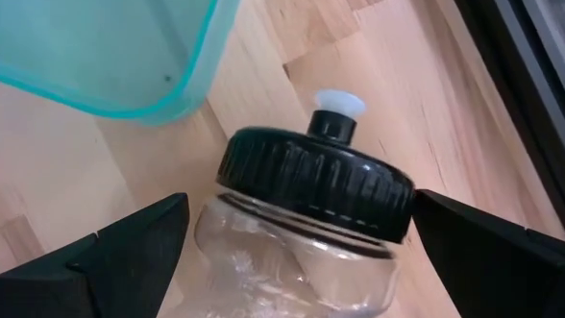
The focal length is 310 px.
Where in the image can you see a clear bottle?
(300, 274)

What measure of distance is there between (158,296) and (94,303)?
2.7 centimetres

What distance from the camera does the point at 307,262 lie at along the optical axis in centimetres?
9.5

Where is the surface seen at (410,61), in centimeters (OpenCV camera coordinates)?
(6.4, -4.9, 15.6)

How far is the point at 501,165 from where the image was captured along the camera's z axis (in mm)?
161

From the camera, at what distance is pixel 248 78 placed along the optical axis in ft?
0.481

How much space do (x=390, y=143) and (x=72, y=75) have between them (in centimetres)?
15.2

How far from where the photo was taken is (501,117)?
161 millimetres

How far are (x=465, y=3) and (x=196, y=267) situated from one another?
0.607ft

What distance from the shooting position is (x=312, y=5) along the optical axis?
0.495ft

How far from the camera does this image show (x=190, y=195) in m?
0.143

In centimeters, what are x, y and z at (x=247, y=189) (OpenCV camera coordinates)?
(-1.1, 0.9, 9.6)

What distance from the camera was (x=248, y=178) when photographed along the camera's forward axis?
9.6 cm

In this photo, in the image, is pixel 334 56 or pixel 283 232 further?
pixel 334 56

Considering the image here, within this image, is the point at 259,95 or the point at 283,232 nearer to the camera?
the point at 283,232

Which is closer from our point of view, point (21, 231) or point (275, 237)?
point (275, 237)

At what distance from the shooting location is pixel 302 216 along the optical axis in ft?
0.306

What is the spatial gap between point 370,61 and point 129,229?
0.130 meters
